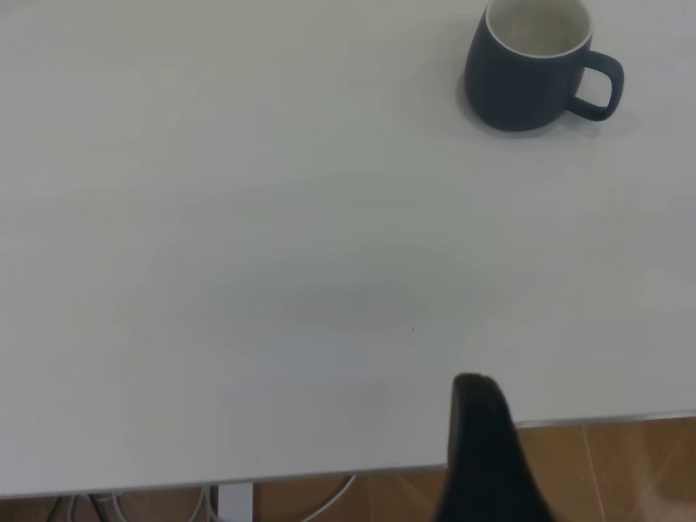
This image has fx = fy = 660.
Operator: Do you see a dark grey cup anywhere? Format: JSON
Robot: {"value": true}
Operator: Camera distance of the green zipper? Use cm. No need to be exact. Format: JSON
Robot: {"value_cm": null}
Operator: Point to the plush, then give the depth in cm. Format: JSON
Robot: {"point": null, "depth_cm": null}
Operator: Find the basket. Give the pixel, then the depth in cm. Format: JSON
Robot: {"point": null, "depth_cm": null}
